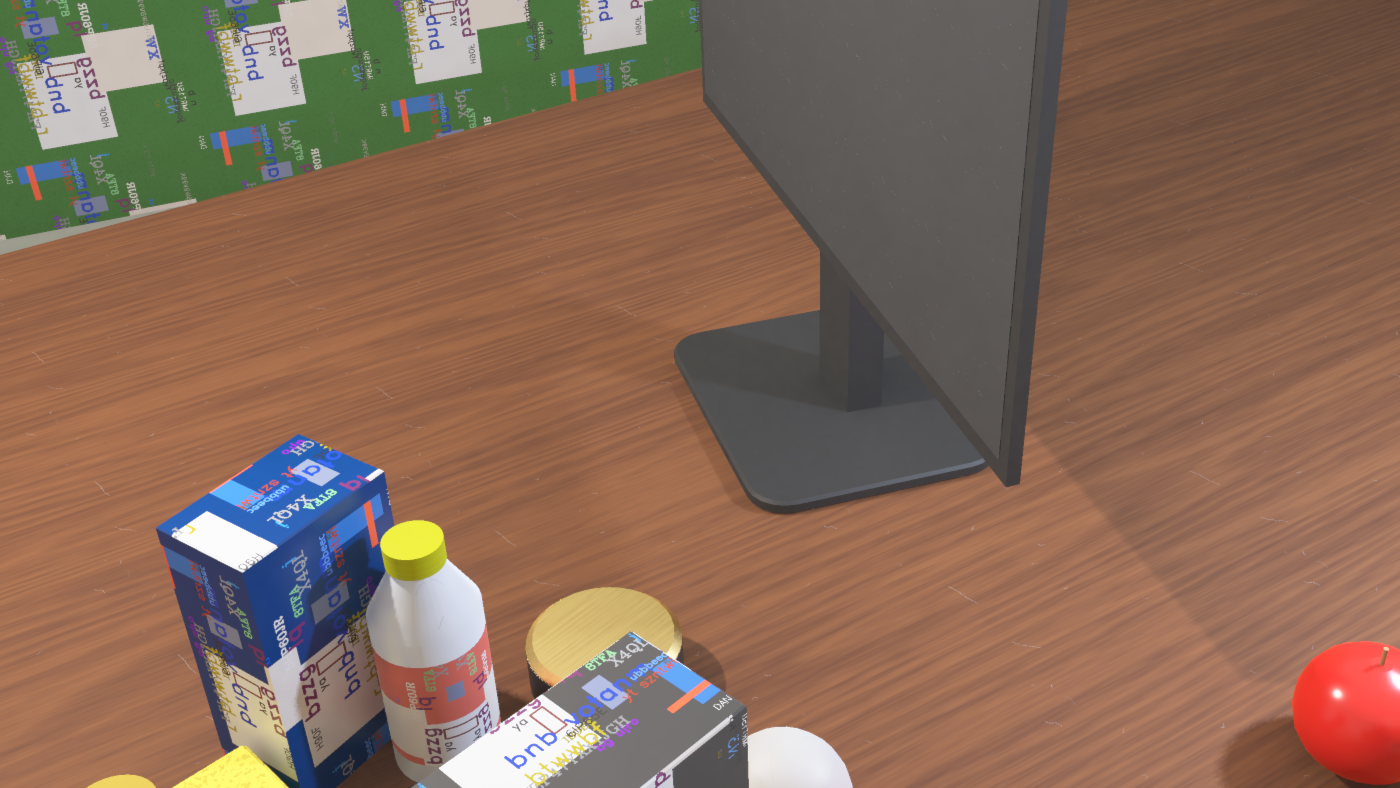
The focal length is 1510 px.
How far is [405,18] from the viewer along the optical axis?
288.6 cm

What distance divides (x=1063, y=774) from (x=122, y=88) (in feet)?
8.068

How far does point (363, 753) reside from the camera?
0.791 m

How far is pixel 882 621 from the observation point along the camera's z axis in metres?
0.871

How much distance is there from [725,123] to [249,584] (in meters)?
0.597

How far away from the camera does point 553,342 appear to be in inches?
44.92

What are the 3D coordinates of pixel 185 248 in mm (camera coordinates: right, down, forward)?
(-439, -124, 1292)

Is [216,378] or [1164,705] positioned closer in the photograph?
[1164,705]

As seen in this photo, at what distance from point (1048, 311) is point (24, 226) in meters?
2.273

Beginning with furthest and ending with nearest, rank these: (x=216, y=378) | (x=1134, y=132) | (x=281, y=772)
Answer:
(x=1134, y=132), (x=216, y=378), (x=281, y=772)

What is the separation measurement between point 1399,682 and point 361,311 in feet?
2.580

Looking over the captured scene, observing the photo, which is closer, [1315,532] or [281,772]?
[281,772]

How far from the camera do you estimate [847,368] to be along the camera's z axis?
39.89 inches

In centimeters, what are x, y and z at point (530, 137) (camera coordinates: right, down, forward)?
(-16.3, -24.7, 145.8)

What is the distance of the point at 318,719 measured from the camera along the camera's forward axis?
75.3 cm

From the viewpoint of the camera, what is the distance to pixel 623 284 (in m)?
1.211

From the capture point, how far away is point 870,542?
93.0 cm
